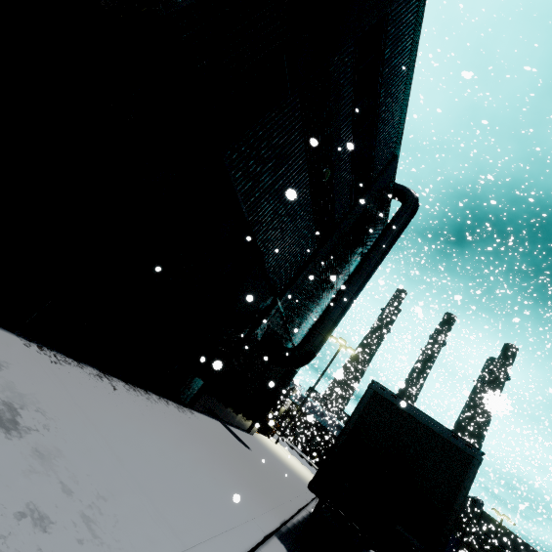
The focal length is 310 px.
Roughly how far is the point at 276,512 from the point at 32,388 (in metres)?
6.18

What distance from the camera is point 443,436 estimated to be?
7011 millimetres

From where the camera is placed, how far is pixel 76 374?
5619mm

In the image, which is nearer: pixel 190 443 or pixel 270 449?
pixel 190 443

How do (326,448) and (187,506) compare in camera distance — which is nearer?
(187,506)

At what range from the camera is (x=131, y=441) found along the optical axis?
4.91 m

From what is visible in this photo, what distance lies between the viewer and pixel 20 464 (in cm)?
274

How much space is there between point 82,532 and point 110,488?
33.7 inches

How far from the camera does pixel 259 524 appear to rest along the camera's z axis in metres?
5.88

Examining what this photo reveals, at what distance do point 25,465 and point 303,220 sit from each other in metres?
9.88

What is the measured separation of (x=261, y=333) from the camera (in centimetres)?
1268

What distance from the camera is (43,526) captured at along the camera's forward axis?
241 cm

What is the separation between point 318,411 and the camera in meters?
60.6

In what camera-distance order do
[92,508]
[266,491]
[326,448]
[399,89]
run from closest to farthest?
[92,508] → [266,491] → [399,89] → [326,448]

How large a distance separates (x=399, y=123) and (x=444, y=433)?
42.8ft

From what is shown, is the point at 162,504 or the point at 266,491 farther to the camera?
the point at 266,491

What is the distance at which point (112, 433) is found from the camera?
4639 millimetres

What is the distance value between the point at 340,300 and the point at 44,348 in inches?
469

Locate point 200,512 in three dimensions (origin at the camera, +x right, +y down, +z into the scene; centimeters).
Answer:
(-104, 331, 455)

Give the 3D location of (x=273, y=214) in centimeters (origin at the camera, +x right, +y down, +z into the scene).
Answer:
(-6, -194, 966)

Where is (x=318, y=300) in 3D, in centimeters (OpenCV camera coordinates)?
(242, 130, 1718)

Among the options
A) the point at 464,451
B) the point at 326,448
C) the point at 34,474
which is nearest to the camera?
the point at 34,474

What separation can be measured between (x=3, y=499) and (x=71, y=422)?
5.83 feet
